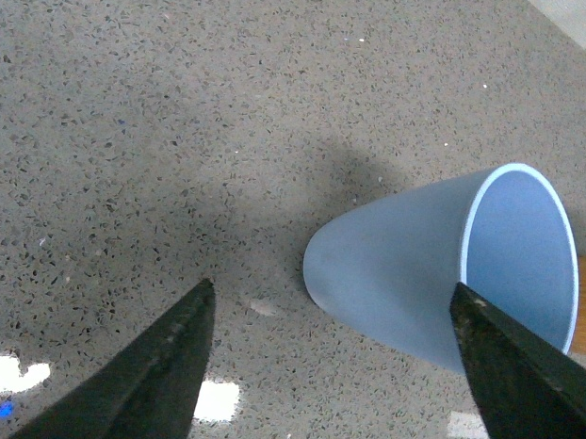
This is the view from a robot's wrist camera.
Looking through the camera, point (528, 170) is about 134 mm away.
The straight-line distance between point (122, 394) and point (66, 406) is 8 mm.
Along the camera's viewing axis, point (332, 154) is 225 mm out.
The depth of point (414, 251) is 122 mm.
The 3D distance between point (17, 191) and point (165, 73) comes to 85 mm.
Point (165, 73) lies at roughly 185 mm from the camera.
Of point (66, 406) and point (17, 191), the camera is farther from point (17, 191).
The image puts point (122, 394) at a depth of 62 mm.
